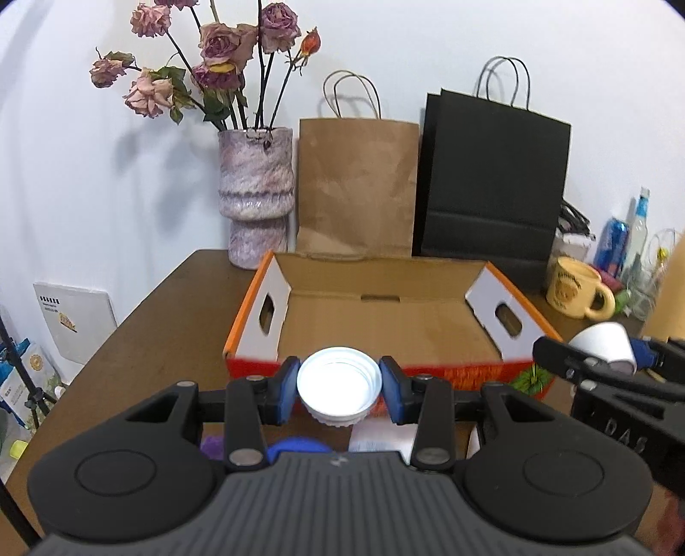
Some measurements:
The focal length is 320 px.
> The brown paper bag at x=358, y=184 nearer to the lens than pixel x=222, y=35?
No
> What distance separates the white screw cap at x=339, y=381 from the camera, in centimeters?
Roughly 13.7 cm.
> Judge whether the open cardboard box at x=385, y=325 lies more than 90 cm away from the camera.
No
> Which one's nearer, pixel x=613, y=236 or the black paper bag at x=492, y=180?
I'd say the black paper bag at x=492, y=180.
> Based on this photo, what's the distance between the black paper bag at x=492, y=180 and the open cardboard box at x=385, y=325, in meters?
Close to 0.295 m.
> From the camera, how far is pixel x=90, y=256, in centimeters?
Estimated at 68.3 cm.
